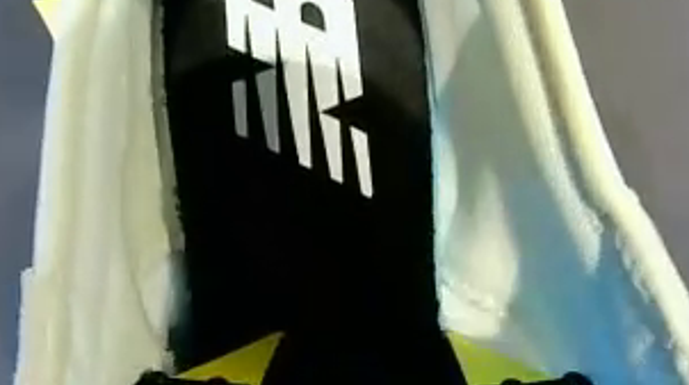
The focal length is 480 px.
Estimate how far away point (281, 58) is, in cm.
10.2
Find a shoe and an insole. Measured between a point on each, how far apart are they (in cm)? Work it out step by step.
Shoe: at (322, 137), depth ≈ 10.4 cm
Insole: at (293, 12), depth ≈ 10.2 cm
Offset across the image ≈ 2.9 cm
Depth offset = 10.4 − 10.2 = 0.2 cm
Total distance = √(offset across the image² + depth offset²) = √(2.9² + 0.2²) = 2.9 cm
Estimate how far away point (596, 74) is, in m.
0.16
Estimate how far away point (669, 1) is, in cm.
16.9
